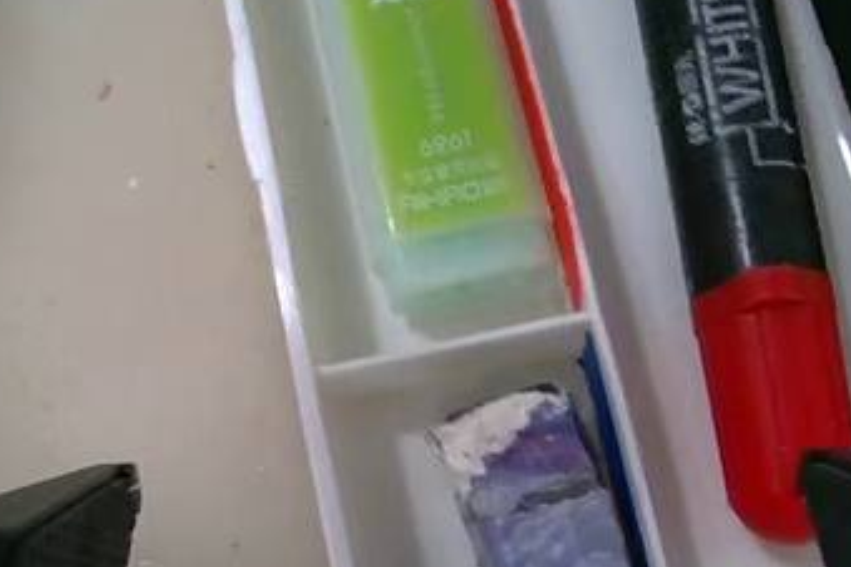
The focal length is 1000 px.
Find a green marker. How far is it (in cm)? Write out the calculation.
Location: (435, 136)
Opposite edges: (327, 80), (500, 37)
Size in the image = sqrt((500 - 327)**2 + (80 - 37)**2) = 178 px
Real size ~ 2.7 cm
Depth = focal length * real size / size in the image = 1000 * 2.7 / 178 = 15.2 cm
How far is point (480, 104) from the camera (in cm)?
14.4
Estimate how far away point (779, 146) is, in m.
0.137
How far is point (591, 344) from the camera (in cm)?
14.1
